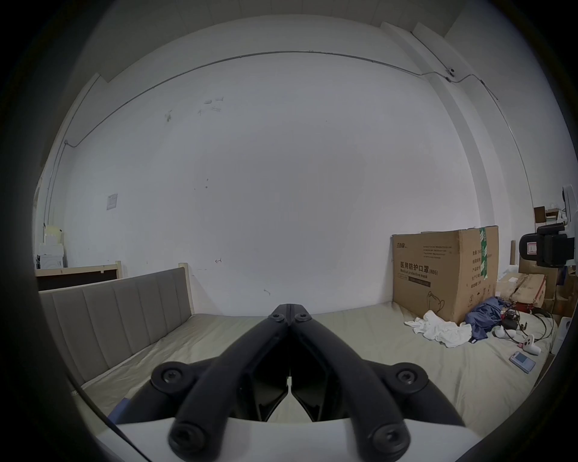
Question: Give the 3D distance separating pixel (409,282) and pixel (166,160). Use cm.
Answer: approximately 210.3cm

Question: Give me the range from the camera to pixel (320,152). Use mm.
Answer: approximately 1159mm

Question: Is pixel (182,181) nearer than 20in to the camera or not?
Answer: no

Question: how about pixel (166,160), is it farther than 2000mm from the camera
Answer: no

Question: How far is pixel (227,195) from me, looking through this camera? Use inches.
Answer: approximately 45.1in

